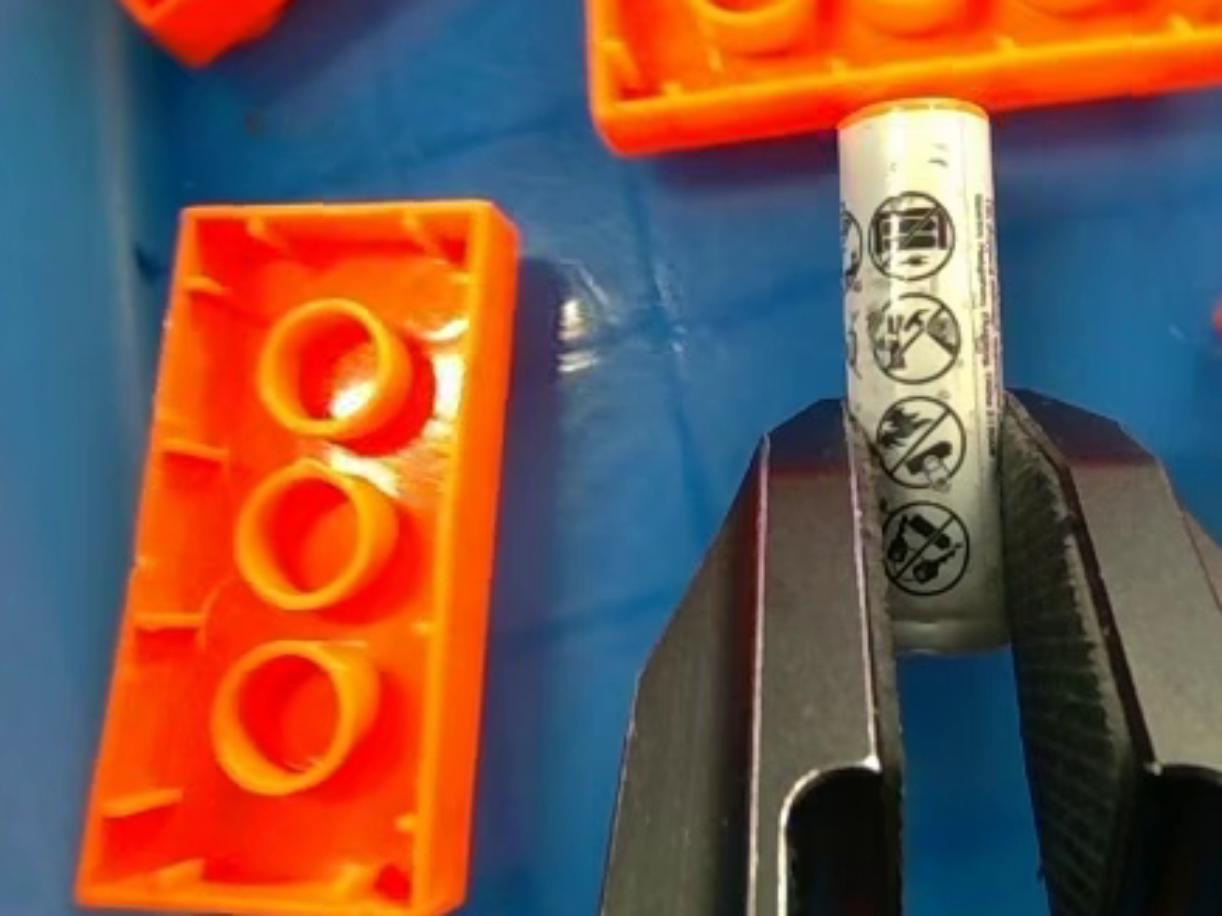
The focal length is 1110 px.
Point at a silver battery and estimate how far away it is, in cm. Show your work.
Position in the image: (920, 226)
Endpoints: (911, 102), (938, 649)
Span in the image = sqrt((938 - 911)^2 + (649 - 102)^2) = 548 px
Physical span ≈ 4.9 cm
Depth = focal length * physical span / span in the image = 1110 * 4.9 / 548 = 9.9 cm
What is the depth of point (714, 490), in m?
0.112
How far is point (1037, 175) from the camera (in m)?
0.116
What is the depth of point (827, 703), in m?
0.063
